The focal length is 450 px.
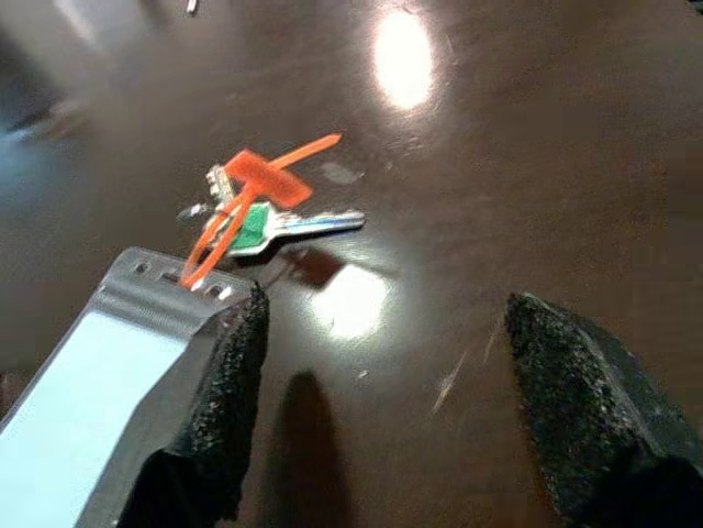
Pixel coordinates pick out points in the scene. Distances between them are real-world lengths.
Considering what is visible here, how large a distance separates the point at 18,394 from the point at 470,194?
0.161 metres

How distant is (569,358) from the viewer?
0.262 feet

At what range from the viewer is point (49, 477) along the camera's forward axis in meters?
0.107

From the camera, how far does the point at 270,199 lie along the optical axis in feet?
0.497

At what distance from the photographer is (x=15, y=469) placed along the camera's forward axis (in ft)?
0.359

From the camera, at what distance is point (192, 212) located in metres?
0.158

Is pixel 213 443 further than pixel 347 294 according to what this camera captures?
No

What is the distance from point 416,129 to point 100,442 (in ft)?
0.454

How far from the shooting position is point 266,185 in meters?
0.135

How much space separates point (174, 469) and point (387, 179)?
0.110 meters

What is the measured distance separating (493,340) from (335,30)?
0.168 metres

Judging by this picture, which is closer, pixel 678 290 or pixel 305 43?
pixel 678 290

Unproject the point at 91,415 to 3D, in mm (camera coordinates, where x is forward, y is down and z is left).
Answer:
(115, 42, 69)

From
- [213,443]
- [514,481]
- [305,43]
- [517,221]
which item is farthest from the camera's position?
[305,43]

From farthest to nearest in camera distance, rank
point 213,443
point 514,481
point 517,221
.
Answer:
point 517,221
point 514,481
point 213,443

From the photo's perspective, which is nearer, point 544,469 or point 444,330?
point 544,469

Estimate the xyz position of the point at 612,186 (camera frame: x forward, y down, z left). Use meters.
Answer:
(0.124, -0.021, -0.077)

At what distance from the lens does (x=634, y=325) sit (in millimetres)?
104

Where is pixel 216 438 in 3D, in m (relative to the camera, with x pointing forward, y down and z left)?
(0.069, 0.029, 0.021)

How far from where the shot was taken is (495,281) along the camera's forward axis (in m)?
0.119

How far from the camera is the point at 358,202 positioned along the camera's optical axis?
146 millimetres

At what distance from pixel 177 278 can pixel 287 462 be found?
2.60 inches

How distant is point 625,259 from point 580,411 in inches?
2.18
